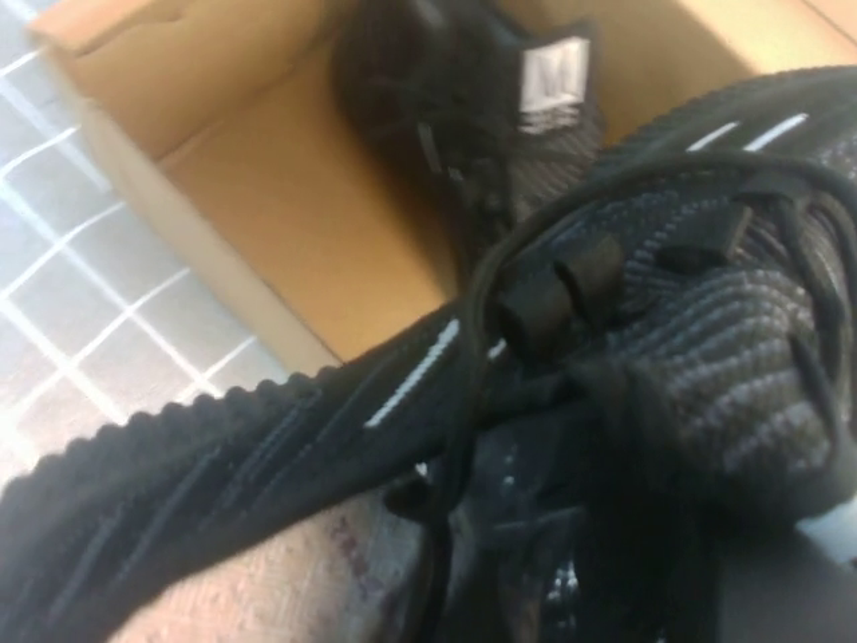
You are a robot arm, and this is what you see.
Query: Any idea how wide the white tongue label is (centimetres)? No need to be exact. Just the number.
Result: 3
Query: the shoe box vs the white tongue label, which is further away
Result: shoe box
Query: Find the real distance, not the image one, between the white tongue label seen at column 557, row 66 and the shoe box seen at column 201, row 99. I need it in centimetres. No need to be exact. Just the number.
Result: 18
